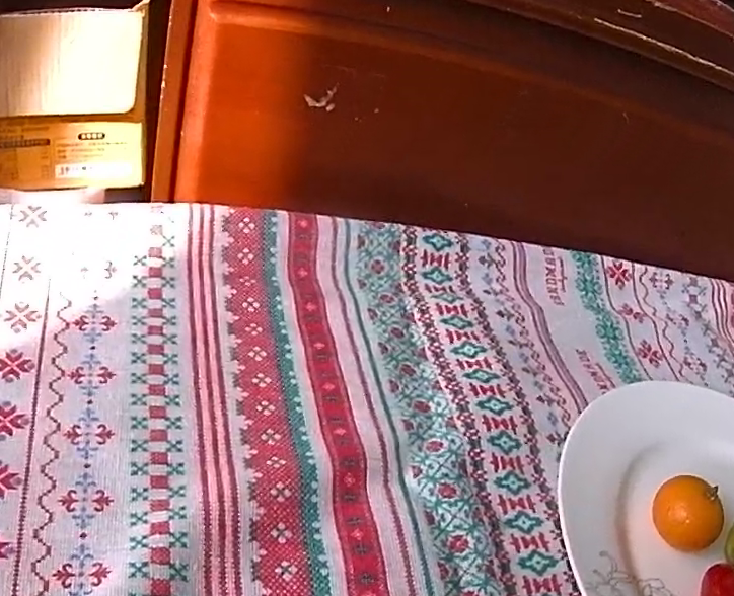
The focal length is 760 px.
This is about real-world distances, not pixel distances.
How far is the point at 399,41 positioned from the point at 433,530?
21.7 centimetres

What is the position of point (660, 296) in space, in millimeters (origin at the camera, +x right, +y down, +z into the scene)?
(172, -8, 424)

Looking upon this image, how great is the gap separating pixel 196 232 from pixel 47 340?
8.7 cm

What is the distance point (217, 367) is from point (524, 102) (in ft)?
0.657

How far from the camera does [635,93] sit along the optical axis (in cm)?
36.5

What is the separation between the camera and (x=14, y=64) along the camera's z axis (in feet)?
1.391

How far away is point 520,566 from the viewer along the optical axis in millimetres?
255

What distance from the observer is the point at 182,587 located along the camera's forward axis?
0.690 ft

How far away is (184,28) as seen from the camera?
32.8cm

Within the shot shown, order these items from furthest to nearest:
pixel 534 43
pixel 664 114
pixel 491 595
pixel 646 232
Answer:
pixel 646 232, pixel 664 114, pixel 534 43, pixel 491 595

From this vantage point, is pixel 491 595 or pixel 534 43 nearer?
pixel 491 595

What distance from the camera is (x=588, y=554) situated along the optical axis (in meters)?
0.250

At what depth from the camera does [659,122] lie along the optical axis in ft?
1.238

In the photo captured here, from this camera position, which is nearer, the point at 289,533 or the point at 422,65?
the point at 289,533

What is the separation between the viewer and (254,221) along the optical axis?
1.138 feet

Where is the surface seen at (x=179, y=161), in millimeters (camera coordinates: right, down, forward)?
(-91, -71, 370)

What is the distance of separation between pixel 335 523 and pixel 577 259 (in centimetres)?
22.7

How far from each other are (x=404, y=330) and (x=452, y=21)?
145mm

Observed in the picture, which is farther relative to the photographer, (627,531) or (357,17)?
(357,17)

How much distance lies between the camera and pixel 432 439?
289mm

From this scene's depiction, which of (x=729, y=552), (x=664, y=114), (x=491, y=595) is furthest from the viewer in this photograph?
(x=664, y=114)

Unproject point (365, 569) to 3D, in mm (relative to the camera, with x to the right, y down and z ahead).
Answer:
(0, 88, 235)

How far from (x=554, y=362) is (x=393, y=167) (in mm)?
124
